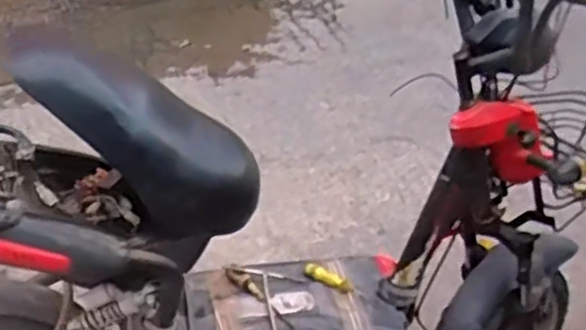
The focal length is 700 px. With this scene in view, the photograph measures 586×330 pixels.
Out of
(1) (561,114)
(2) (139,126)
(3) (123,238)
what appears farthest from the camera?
(1) (561,114)

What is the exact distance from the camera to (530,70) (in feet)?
4.125

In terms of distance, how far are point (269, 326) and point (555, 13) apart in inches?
31.64

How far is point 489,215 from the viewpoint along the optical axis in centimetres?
137.1

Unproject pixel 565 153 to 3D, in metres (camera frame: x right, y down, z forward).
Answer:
(0.519, -0.023, 1.374)

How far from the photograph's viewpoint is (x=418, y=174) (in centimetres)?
246.4

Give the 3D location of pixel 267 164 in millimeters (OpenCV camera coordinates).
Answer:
(-93, -3, 2488)

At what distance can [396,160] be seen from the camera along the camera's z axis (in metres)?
2.553

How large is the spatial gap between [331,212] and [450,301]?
2.593 ft

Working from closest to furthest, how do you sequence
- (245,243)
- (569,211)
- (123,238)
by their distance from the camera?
(123,238) → (569,211) → (245,243)

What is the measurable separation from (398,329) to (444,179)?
1.088ft

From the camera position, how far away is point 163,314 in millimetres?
1318

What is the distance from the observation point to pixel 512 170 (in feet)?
4.517

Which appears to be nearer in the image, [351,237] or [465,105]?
[465,105]

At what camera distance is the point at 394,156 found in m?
2.562

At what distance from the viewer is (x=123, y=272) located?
1154 mm

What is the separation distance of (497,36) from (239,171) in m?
0.501

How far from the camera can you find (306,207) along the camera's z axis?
2.327 m

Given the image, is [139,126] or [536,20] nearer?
[139,126]

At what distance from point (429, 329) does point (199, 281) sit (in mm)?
584

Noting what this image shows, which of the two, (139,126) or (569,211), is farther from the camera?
(569,211)

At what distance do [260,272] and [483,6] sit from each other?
2.337 ft

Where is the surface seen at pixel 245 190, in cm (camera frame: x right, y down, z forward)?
(-8.3, 4.5, 121.4)
